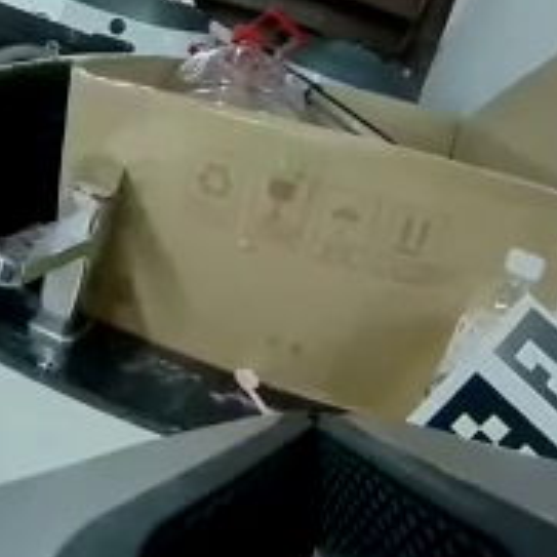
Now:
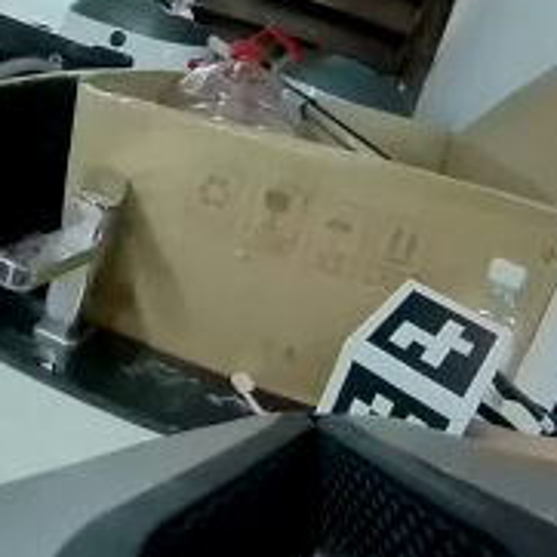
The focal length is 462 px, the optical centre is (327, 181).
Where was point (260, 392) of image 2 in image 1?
[264, 389]
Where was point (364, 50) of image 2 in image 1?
[369, 36]
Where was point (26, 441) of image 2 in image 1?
[21, 442]
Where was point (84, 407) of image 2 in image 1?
[82, 407]
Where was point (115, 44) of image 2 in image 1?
[114, 32]
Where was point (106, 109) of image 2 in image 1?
[100, 94]
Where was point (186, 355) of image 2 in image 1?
[188, 351]
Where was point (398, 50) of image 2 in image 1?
[403, 36]
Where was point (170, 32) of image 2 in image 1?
[171, 19]
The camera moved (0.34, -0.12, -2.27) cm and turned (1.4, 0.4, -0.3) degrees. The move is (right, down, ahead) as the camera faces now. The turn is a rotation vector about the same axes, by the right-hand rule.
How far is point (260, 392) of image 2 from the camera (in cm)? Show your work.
In image 1: (264, 389)
Lens distortion: too large to triangulate
Estimated depth ≈ 46.7 cm
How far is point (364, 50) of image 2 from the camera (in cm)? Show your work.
In image 1: (369, 36)
Lens distortion: small
Corrected for the turn = (369, 36) rotated by (-1.4, -0.4, 0.3) degrees = (366, 49)
Shift in x = 366 − 364 = 2 px, too small to triangulate
Estimated depth ≈ 257.4 cm
